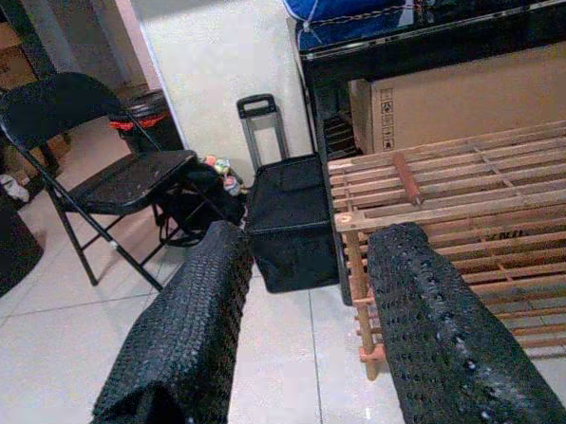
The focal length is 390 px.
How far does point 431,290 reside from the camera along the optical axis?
2.76 inches

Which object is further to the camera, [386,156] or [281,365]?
[281,365]

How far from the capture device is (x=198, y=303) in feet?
0.218

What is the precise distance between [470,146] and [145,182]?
0.881 meters

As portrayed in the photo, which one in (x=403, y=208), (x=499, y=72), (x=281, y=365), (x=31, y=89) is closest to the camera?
(x=403, y=208)

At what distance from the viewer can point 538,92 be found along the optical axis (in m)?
0.788

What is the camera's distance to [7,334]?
127.3 centimetres

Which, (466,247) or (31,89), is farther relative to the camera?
(31,89)

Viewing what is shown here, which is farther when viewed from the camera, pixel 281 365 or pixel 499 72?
pixel 281 365

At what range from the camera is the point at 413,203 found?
2.065ft

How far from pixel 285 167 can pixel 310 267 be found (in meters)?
0.402

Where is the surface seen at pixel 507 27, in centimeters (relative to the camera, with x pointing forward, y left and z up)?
(70.9, -41.9, 34.6)

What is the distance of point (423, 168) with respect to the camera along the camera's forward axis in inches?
28.68

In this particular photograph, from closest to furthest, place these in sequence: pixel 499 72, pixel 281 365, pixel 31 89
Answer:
pixel 499 72, pixel 281 365, pixel 31 89

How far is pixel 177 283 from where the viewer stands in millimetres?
71

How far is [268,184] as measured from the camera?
129.8cm

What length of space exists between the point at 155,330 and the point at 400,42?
2.584 feet

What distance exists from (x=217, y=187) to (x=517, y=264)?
102.1 cm

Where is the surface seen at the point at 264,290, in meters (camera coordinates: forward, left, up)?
(1.183, 0.058, -0.241)

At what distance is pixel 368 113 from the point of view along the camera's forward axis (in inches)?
32.08

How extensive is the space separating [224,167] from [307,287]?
1.969ft

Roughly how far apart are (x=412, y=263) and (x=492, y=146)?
0.776 metres

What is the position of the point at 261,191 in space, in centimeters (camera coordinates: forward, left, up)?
(126.0, 7.1, 6.9)
